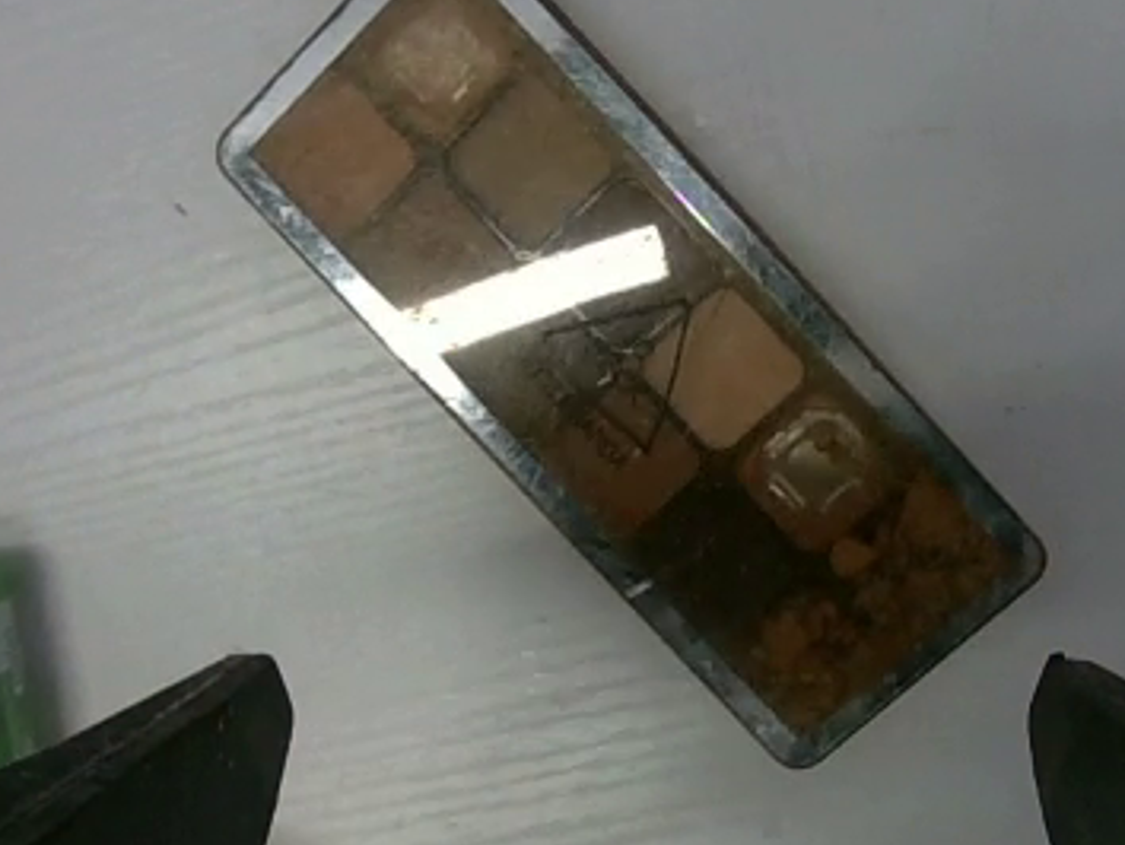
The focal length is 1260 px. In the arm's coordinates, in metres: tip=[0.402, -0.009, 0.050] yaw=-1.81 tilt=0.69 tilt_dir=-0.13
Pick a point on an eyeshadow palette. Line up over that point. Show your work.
Eyeshadow palette: at (634, 331)
Where the gripper would land: (678, 596)
Offset right in the picture: about -0.006 m
Offset up in the picture: about 0.040 m
Picture right, in the arm's axes = (cos(yaw), sin(yaw)) = (cos(-1.81), sin(-1.81)) = (-0.237, -0.972)
Picture up, in the arm's axes = (-sin(yaw), cos(yaw)) = (0.972, -0.237)
Move = offset right * picture right + offset up * picture up = -0.006 * (-0.237, -0.972) + 0.040 * (0.972, -0.237) = (0.040, -0.004) m
Goal = tip + move = (0.402, -0.009) + (0.040, -0.004) = (0.442, -0.013) m
Length of the move = sqrt(0.040^2 + (-0.004)^2) = 0.040 m
Lined up before moving (within 0.02 m)? 0.040 >= 0.02, so no
